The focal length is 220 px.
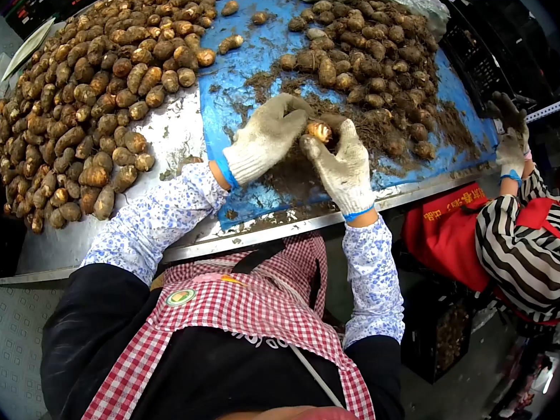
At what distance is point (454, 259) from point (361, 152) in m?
0.509

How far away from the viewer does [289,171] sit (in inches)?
15.37

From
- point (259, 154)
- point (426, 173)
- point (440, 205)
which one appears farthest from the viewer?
point (440, 205)

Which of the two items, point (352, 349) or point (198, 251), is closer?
point (352, 349)

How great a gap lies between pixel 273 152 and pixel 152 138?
0.279 meters

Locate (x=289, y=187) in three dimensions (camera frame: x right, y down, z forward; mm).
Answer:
(16, -40, 391)

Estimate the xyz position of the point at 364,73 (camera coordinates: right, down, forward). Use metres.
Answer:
(0.179, -0.282, 0.373)

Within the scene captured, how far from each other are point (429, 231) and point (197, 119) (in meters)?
0.734

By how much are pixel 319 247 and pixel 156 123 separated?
529 mm

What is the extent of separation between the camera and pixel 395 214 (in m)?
1.057

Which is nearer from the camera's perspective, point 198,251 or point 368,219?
point 368,219

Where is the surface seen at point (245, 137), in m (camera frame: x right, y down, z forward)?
(-0.042, -0.089, 0.258)

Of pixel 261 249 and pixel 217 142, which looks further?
pixel 261 249

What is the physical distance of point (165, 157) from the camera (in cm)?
36.9

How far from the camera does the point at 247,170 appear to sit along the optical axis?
0.260 metres

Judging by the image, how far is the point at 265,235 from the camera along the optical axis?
36.0 centimetres

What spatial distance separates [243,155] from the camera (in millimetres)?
254

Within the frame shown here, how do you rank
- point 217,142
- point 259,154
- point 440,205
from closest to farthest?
point 259,154 → point 217,142 → point 440,205

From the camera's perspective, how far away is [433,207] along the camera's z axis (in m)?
0.678

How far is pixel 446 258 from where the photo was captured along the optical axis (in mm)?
504

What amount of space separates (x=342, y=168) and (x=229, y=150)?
0.467 feet

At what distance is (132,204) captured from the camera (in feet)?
0.814

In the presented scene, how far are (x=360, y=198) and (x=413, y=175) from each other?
0.888ft
